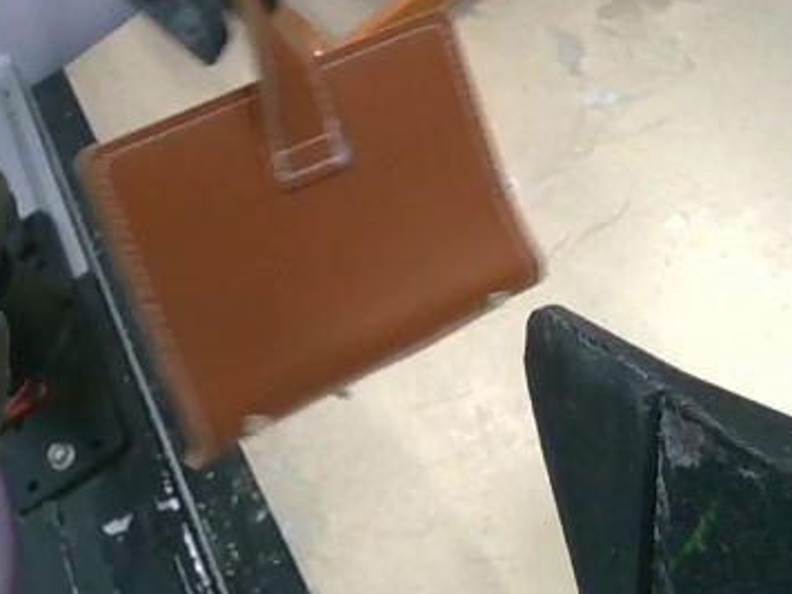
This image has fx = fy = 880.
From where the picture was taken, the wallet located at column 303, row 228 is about 21.2 cm away.
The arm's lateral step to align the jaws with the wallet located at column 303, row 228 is 0.9 cm right.
